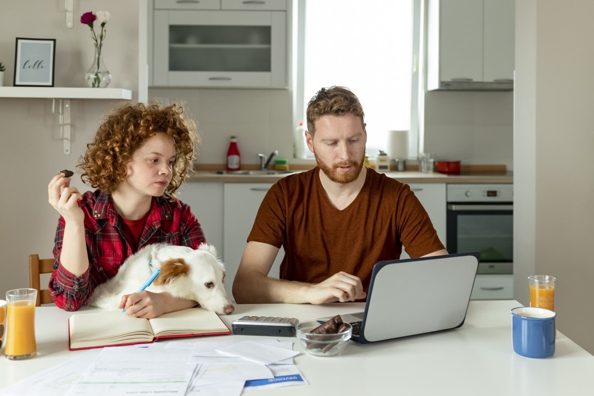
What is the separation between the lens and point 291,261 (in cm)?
178

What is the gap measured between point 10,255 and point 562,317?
2.26m

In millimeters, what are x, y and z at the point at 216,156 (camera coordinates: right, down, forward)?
(-583, -304, 4018)

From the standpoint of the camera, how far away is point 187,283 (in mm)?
1328

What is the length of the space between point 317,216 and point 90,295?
69 centimetres

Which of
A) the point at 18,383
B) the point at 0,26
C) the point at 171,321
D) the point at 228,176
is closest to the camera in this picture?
the point at 18,383

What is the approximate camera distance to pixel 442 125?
13.2ft

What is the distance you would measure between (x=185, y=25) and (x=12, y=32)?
5.16ft

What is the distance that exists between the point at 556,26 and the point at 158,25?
2478 millimetres

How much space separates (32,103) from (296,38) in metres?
2.21

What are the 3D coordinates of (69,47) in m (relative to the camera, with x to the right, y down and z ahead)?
(-0.91, -0.60, 2.23)

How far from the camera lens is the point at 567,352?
3.60ft

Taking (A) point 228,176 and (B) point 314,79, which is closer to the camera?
(A) point 228,176

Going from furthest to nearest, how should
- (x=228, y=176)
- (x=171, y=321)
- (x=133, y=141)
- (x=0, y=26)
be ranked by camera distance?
(x=228, y=176)
(x=0, y=26)
(x=133, y=141)
(x=171, y=321)

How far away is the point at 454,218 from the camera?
343 cm

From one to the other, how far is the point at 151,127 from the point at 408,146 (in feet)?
9.33

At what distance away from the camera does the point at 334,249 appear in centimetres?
172

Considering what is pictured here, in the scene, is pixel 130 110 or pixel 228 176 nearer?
pixel 130 110

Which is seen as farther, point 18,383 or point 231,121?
point 231,121

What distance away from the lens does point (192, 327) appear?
1.20m

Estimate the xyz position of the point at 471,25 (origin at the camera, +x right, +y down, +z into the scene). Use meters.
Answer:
(1.15, -1.14, 3.61)

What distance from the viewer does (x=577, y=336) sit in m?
2.21

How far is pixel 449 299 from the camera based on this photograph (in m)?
1.20
